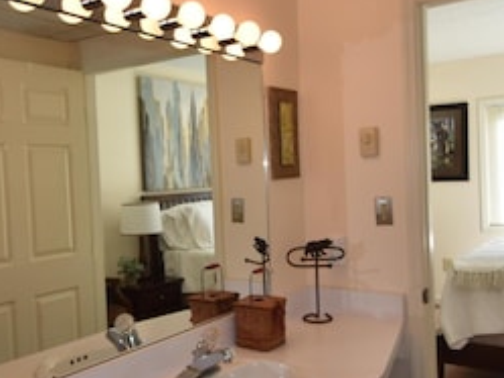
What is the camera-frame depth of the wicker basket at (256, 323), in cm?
181.5
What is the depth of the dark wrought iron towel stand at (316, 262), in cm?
216.8
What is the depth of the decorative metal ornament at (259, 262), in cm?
201.6
